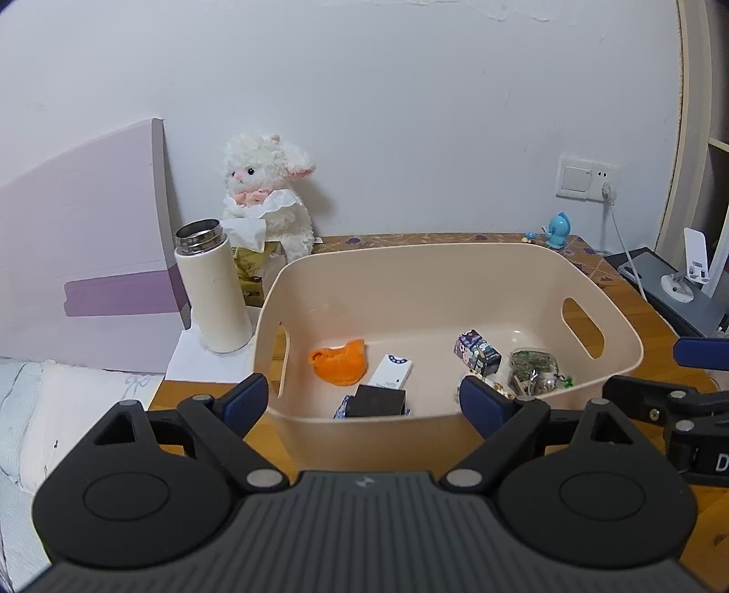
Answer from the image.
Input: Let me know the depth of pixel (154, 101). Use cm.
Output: Around 48.6 cm
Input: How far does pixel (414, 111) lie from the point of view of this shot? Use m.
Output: Around 0.542 m
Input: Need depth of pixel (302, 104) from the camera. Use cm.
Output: Around 52.7 cm
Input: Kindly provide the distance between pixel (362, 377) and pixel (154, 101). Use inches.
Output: Around 25.0 in
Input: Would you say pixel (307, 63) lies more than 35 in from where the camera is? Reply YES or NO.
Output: NO
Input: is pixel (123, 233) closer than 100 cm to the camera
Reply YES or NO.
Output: YES
